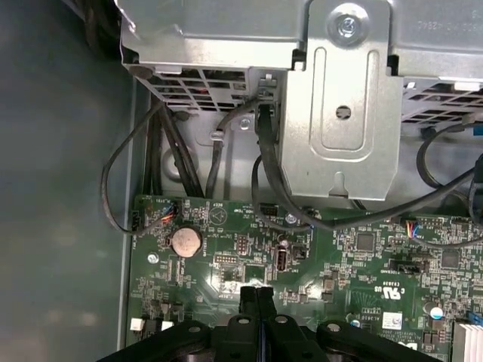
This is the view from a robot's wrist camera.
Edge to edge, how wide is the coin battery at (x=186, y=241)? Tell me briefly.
I'd say 2.1 cm.
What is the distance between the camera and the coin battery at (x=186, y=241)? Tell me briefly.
About 20.4 cm.
